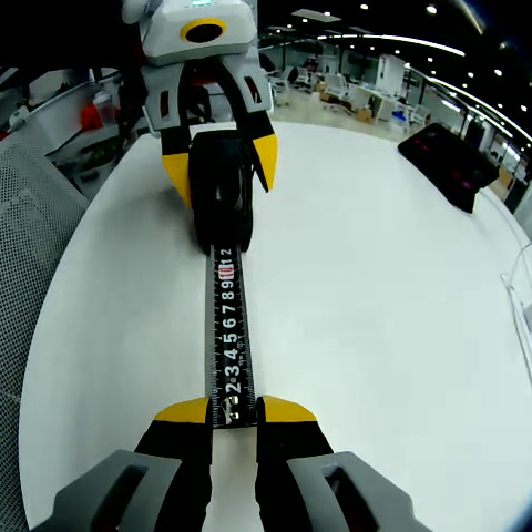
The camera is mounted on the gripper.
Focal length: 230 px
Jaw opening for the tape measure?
2.3 centimetres

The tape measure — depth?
12.6 centimetres

